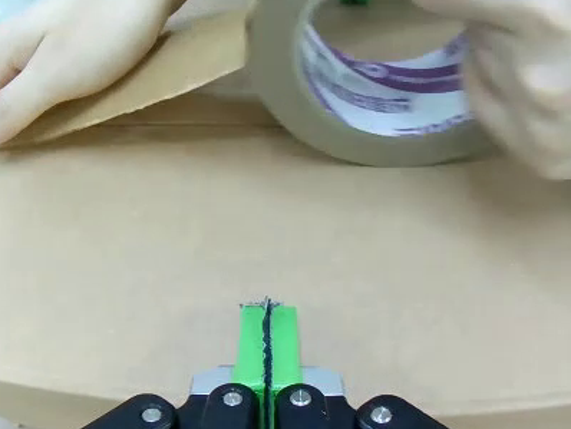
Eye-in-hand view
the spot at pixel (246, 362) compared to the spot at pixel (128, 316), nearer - The spot at pixel (246, 362)
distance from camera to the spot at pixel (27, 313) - 0.176 m
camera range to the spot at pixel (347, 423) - 0.100 m
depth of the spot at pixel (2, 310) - 0.176 m
